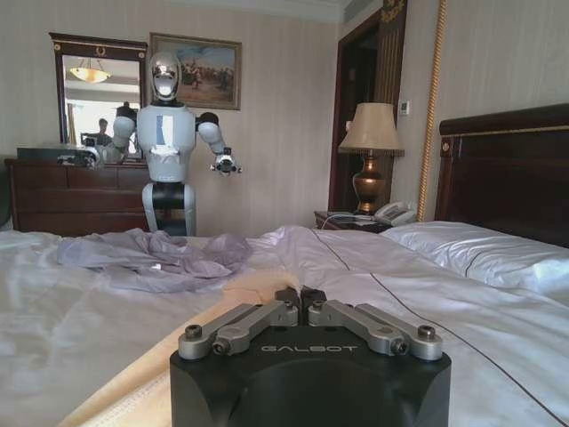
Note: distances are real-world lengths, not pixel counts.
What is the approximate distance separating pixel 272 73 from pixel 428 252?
2.580 m

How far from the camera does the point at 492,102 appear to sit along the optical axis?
163.2 cm

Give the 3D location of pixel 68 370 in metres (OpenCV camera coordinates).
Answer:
(-0.336, 0.246, 0.545)

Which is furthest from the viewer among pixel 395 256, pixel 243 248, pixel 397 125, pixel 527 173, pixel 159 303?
pixel 397 125

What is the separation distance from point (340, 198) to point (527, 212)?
2.237 m

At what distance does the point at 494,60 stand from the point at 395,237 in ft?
3.149

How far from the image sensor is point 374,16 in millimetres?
2716

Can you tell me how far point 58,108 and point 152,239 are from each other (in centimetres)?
249.4

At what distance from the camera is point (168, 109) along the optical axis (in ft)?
5.552

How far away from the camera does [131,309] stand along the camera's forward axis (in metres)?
0.786

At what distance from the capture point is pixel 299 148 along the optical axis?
3.546 metres

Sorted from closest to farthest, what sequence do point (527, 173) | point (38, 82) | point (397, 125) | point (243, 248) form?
1. point (243, 248)
2. point (527, 173)
3. point (397, 125)
4. point (38, 82)

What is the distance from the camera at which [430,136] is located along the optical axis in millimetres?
2068

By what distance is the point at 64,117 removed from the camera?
2971 millimetres

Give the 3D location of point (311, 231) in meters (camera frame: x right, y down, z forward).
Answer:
(0.123, 0.065, 1.373)

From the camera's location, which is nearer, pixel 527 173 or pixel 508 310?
pixel 508 310

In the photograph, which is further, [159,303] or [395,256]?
[395,256]

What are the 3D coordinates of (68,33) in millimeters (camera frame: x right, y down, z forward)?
(-1797, -1540, 2917)

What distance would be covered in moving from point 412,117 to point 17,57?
3.167 metres

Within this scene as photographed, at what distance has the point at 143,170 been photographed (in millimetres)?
2827

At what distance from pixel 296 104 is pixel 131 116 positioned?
206.2 cm

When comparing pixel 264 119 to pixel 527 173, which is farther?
pixel 264 119

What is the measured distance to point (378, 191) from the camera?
7.583 ft
